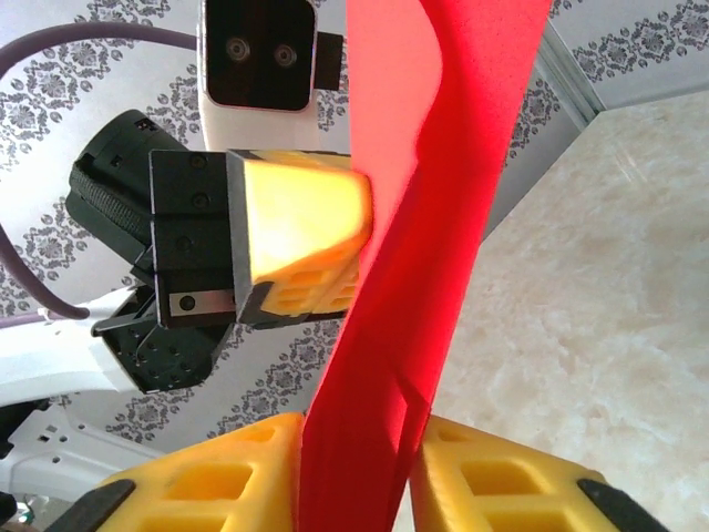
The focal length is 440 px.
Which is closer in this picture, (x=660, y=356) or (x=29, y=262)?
(x=660, y=356)

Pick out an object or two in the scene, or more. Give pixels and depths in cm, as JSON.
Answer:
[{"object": "bulging red strip", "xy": [443, 166], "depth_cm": 7.2}]

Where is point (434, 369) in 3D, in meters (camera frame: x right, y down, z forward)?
(0.013, 0.017, 0.073)

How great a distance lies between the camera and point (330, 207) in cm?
10.6

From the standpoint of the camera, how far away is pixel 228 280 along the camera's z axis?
17.3 cm

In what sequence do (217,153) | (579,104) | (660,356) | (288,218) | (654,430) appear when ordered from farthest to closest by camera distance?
(579,104) → (660,356) → (654,430) → (217,153) → (288,218)

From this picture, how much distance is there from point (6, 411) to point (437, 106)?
1.433ft

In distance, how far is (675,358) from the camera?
355 millimetres

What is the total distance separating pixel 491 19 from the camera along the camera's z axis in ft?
0.22

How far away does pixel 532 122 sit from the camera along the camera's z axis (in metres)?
0.78

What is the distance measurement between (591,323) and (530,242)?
0.20 m

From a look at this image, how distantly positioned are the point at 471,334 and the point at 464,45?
53.8cm

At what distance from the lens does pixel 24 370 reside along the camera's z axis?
0.30m

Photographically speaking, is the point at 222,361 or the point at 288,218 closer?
the point at 288,218

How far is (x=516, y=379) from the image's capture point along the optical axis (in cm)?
46.3

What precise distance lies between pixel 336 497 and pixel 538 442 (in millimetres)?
371

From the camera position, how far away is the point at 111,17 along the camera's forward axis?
1.917 ft

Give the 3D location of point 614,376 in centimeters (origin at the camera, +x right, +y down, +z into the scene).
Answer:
(23.1, 9.4, 38.4)
